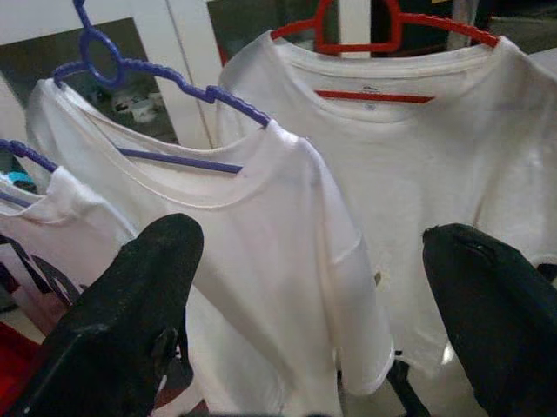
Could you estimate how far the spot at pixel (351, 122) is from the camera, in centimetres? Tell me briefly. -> Estimated at 38.0 centimetres.
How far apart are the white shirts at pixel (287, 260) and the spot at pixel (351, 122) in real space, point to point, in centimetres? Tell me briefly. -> About 16.7 centimetres.
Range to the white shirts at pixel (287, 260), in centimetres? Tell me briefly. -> I'd estimate 31.9 centimetres.
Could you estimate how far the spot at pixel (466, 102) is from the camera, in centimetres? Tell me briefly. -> Maybe 32.4 centimetres.
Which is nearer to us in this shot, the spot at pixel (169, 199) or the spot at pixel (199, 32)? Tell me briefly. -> The spot at pixel (169, 199) is closer to the camera.
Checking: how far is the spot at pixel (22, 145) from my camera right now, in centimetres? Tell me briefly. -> It's 25.8 centimetres away.
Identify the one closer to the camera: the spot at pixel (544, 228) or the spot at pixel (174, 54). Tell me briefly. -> I'd say the spot at pixel (544, 228).
